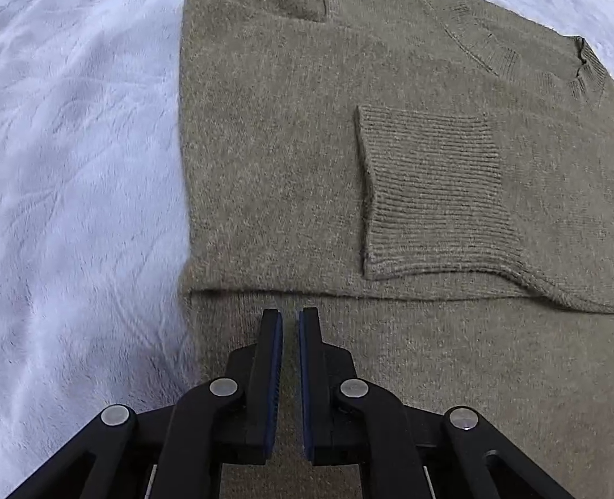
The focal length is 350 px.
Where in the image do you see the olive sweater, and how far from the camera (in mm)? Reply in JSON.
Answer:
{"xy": [289, 137], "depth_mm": 146}

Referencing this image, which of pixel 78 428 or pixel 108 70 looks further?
pixel 108 70

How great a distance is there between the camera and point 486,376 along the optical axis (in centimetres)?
13.9

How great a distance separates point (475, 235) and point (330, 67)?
4.29 inches

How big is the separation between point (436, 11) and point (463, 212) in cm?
14.2

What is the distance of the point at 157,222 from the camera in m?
0.138

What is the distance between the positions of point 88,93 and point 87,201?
0.060 meters

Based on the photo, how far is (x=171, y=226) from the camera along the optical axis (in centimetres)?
13.9

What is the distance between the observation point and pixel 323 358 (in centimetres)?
9.0

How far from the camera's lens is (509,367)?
0.141 m

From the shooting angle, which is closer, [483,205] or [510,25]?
[483,205]

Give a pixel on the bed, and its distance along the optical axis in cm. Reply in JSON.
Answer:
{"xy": [6, 158], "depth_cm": 12.6}

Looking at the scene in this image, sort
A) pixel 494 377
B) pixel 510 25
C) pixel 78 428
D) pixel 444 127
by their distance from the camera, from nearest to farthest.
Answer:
pixel 78 428 < pixel 494 377 < pixel 444 127 < pixel 510 25

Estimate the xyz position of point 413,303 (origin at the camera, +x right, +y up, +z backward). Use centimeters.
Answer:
(4.6, -2.4, -14.3)

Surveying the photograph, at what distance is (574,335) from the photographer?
0.498ft

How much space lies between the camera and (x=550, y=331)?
5.90 inches

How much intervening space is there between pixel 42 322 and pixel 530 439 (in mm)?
241

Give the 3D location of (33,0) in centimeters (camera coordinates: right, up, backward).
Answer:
(-18.8, 16.8, -13.6)

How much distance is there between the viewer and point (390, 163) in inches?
5.99
